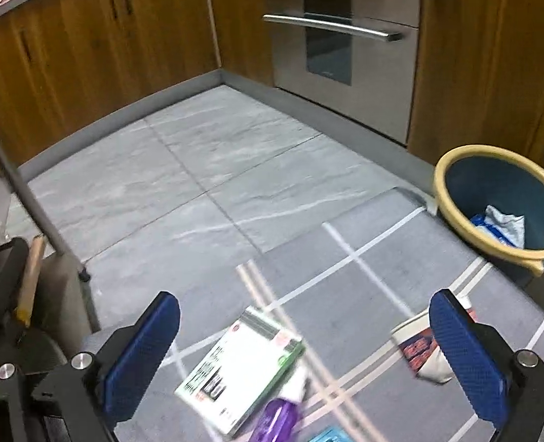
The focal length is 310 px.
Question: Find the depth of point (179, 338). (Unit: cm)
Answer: 32.8 centimetres

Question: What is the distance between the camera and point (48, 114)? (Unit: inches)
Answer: 40.6 inches

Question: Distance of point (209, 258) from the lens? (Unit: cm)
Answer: 70.8 centimetres

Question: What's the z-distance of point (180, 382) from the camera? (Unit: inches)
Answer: 11.5 inches

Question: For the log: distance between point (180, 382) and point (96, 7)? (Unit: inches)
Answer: 52.8 inches

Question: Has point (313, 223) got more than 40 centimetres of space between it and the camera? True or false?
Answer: true

